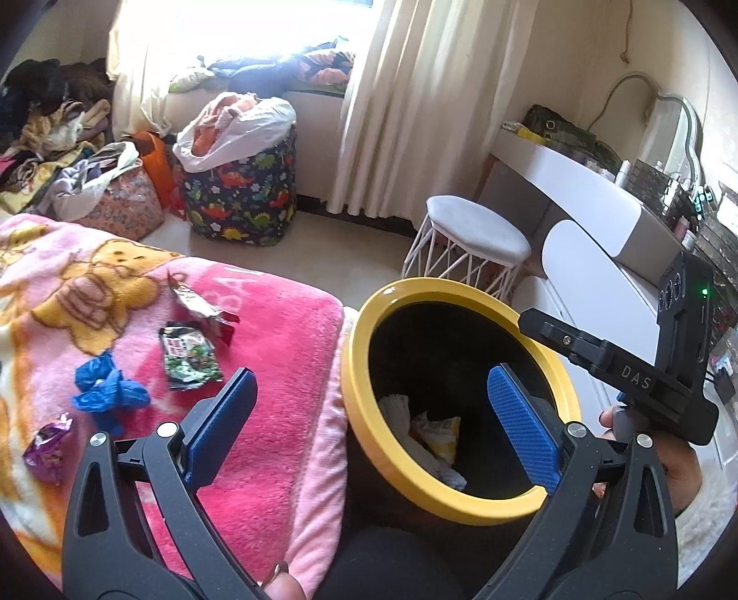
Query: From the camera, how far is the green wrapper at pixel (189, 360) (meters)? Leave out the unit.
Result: 0.199
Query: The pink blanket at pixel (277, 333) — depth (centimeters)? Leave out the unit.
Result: 26.2
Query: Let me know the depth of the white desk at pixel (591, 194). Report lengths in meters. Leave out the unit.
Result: 0.509
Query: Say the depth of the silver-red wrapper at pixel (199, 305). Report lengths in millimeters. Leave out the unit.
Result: 239
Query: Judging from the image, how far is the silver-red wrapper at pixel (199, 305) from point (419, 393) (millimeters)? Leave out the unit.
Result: 327
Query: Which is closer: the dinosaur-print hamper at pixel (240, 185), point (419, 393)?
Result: point (419, 393)
